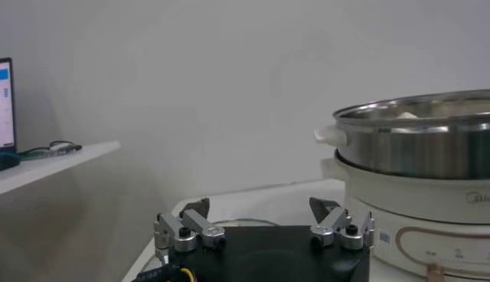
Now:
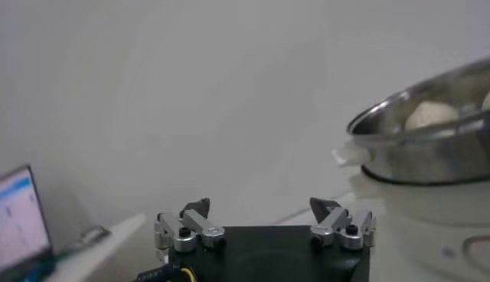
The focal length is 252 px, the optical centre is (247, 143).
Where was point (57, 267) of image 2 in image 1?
[20, 162]
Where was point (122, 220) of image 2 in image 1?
[93, 144]
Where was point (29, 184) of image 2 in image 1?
[7, 78]
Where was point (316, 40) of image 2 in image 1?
[332, 31]
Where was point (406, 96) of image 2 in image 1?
[394, 104]
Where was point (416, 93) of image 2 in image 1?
[403, 105]
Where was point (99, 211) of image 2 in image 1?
[72, 129]
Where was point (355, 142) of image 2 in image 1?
[337, 125]
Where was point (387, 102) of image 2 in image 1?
[376, 104]
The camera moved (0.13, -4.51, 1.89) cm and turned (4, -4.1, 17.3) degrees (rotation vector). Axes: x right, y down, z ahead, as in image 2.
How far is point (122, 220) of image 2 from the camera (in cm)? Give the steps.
Same point in image 1: (93, 144)
Lens distortion: small
Without the rotation = (93, 144) rotated by (-4, 4.1, -17.3) degrees = (125, 203)
Parallax in y = 203 - 220 = -17 px
Pixels from centre = 203 - 143 = 60 px
Depth = (focal length · move down - pixels from centre · move ahead) / parallax = (252 · (-4.51) - 60 · 1.89) / (-17) = (-1136.52 - 113.4) / (-17) = -1249.92 / (-17) = 73.5 cm
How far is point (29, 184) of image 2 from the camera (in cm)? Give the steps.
Same point in image 1: (7, 78)
Lens distortion: small
Without the rotation = (7, 78) rotated by (-4, 4.1, -17.3) degrees = (35, 166)
Parallax in y = 166 - 184 = -18 px
Pixels from centre = 166 - 143 = 23 px
Depth = (focal length · move down - pixels from centre · move ahead) / parallax = (252 · (-4.51) - 23 · 1.89) / (-18) = (-1136.52 - 43.47) / (-18) = -1179.99 / (-18) = 65.6 cm
